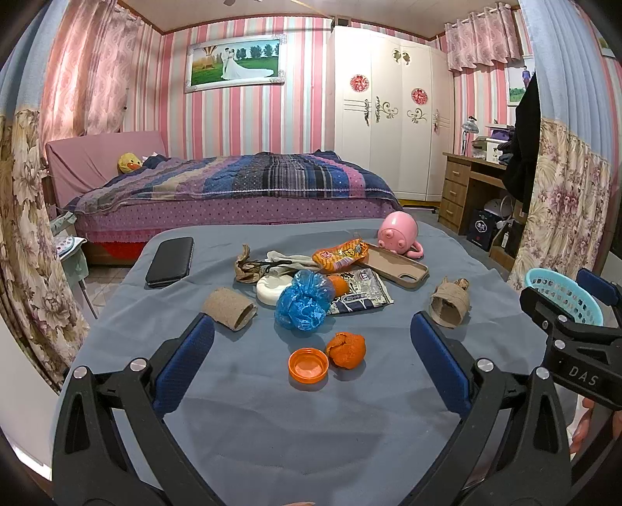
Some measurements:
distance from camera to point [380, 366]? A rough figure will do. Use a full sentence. In this image, the depth of point [380, 366] is roughly 23 cm.
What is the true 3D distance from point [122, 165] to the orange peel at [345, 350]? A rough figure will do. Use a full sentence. A string stretched from point [122, 165] to the orange peel at [345, 350] would measure 249 cm.
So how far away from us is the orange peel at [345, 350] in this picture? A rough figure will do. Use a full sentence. Seen from the camera, the orange peel at [345, 350] lies at a depth of 22 cm.
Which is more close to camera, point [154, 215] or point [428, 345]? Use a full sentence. Looking at point [154, 215] and point [428, 345], what sits nearer the lens is point [428, 345].
